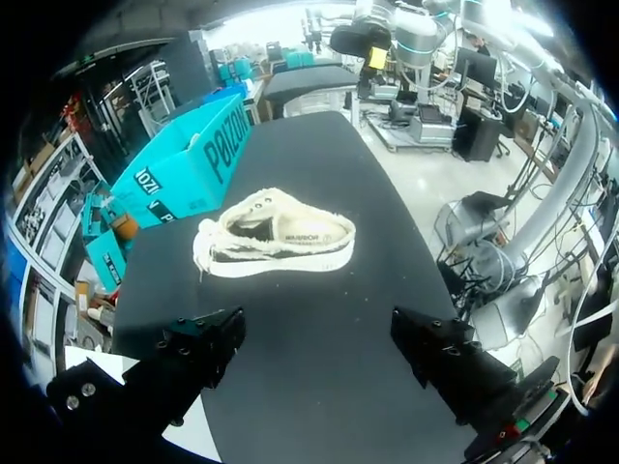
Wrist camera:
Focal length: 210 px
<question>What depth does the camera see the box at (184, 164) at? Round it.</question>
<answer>Its depth is about 30 cm.</answer>
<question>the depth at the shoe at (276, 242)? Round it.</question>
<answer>Estimated at 23 cm.</answer>
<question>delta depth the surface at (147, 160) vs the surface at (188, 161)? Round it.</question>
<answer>About 12 cm.</answer>
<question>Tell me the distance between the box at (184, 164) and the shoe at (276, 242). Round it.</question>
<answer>They're about 24 cm apart.</answer>
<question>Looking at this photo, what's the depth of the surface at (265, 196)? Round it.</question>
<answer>That's 27 cm.</answer>
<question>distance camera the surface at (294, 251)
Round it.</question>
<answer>Its depth is about 27 cm.</answer>
